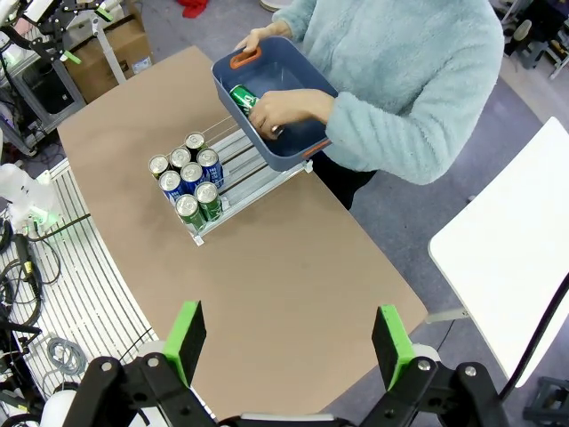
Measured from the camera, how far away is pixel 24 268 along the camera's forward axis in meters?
0.819

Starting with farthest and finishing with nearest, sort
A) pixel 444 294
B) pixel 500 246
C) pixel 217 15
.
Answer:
pixel 217 15, pixel 444 294, pixel 500 246

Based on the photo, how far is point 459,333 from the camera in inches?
64.40

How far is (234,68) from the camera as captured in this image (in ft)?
2.275

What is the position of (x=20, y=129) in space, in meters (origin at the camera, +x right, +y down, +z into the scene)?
(-1.861, -0.652, 1.633)

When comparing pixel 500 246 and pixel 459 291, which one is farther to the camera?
pixel 500 246

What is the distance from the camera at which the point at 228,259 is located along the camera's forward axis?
0.794 meters

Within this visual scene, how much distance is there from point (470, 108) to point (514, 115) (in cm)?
259.2

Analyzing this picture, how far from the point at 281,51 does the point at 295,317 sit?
646 millimetres

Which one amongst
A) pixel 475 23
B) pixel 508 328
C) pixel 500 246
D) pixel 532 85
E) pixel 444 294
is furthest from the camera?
pixel 532 85

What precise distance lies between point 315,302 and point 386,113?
47.2cm

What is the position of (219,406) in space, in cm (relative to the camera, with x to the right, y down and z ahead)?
(-15.5, 45.0, 67.5)

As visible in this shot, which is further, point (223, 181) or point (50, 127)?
point (50, 127)

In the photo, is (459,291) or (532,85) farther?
(532,85)

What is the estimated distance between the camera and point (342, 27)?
2.005ft

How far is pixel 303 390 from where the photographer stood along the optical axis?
70.2cm

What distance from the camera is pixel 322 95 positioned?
0.570m

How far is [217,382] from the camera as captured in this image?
695 millimetres

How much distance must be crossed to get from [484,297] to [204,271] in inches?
31.64

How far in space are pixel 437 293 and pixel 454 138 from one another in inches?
56.28

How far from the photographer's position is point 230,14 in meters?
2.325

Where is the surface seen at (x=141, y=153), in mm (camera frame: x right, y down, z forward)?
(-424, -205, 880)

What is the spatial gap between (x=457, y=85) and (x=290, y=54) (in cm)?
38.0
